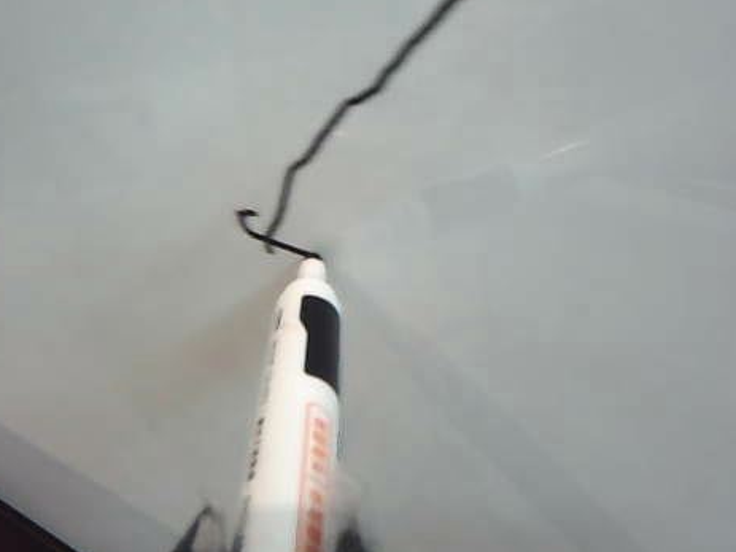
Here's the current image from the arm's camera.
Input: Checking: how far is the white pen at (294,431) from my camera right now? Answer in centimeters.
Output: 11.7 cm
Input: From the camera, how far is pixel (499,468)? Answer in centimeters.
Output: 20.1 cm
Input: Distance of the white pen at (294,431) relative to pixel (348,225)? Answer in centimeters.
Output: 7.8 cm
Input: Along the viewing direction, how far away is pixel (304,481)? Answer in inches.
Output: 4.3 in
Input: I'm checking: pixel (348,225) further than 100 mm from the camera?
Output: yes
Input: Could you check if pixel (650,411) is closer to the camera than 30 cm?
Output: yes
